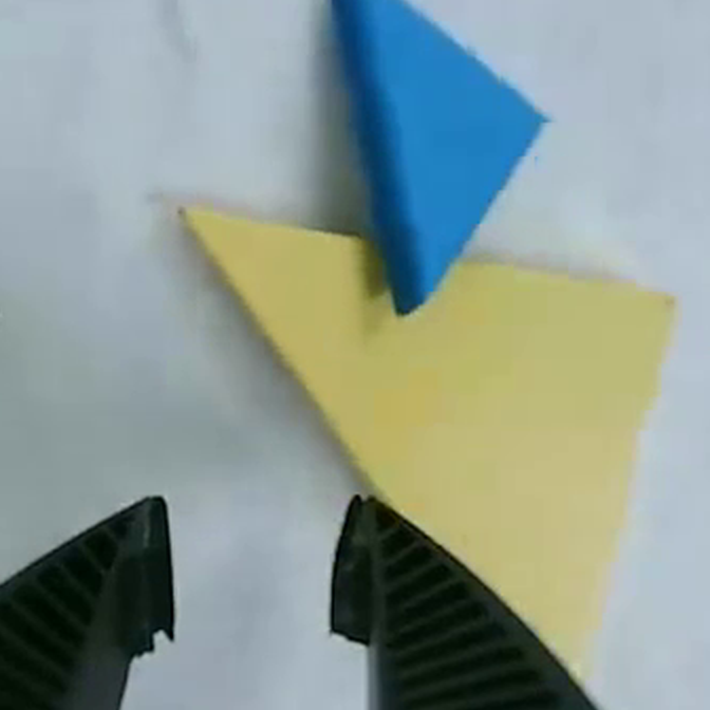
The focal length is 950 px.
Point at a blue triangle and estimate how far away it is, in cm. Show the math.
Location: (430, 127)
Endpoints: (358, 141), (534, 106)
Apparent size = sqrt((534 - 358)^2 + (141 - 106)^2) = 179 px
Physical size: about 2.5 cm
Depth = focal length * physical size / apparent size = 950 * 2.5 / 179 = 13.3 cm
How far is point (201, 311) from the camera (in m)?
0.143
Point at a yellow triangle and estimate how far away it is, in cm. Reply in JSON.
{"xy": [472, 383], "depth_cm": 14.1}
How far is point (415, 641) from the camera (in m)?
0.099
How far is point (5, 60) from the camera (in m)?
0.137
